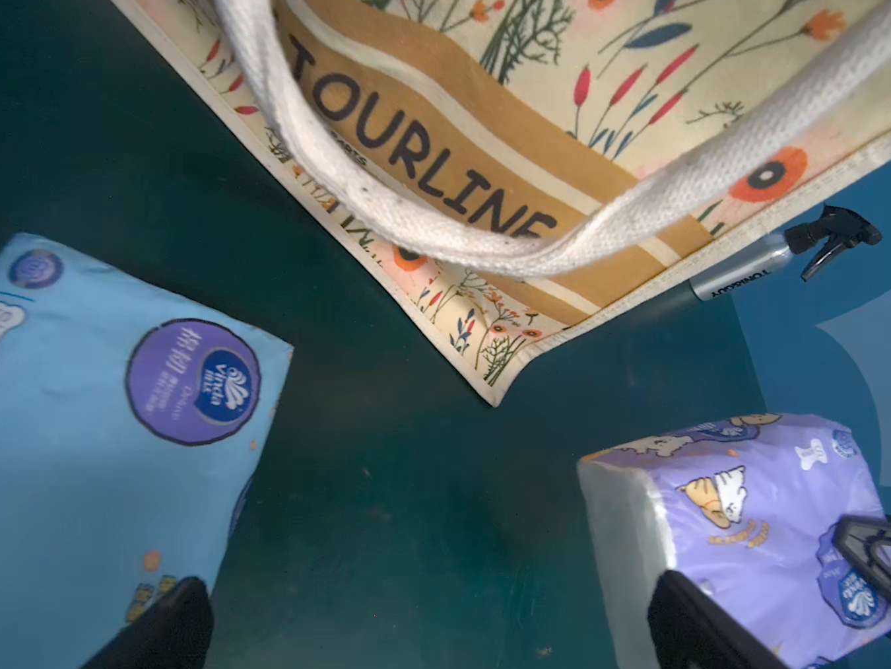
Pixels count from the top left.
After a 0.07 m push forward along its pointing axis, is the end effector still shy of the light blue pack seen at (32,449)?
no
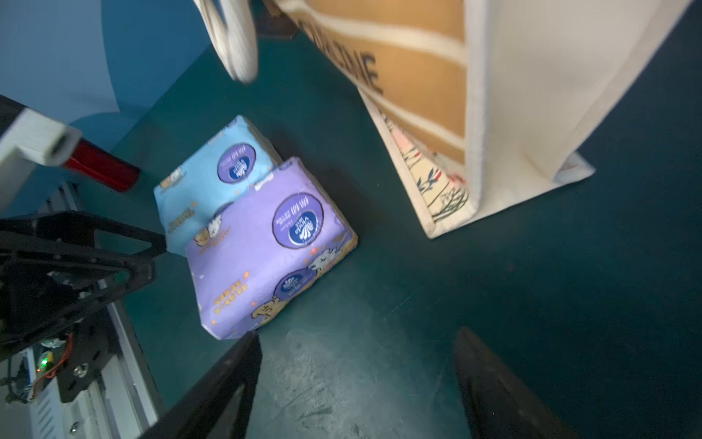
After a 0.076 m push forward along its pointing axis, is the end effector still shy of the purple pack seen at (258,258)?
yes
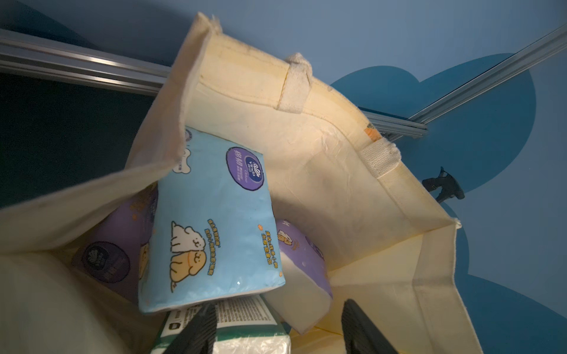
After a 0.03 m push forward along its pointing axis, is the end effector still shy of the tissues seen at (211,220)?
yes
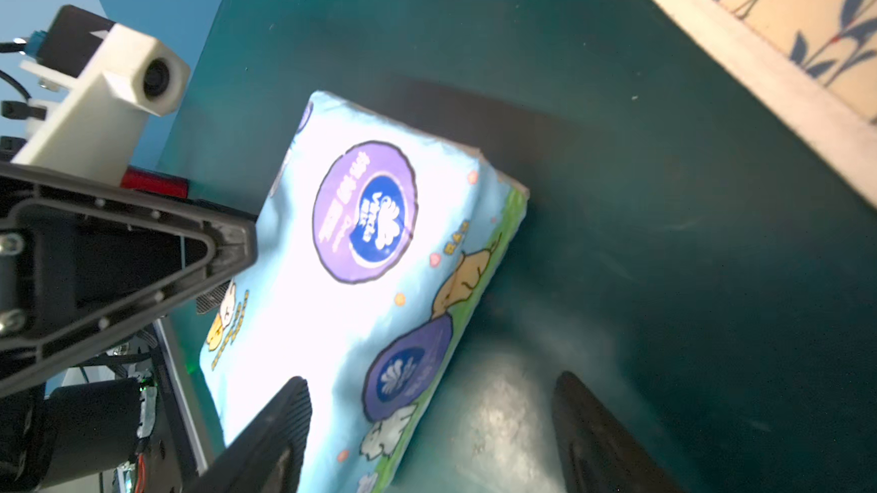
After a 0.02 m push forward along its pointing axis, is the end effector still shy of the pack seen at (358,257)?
yes
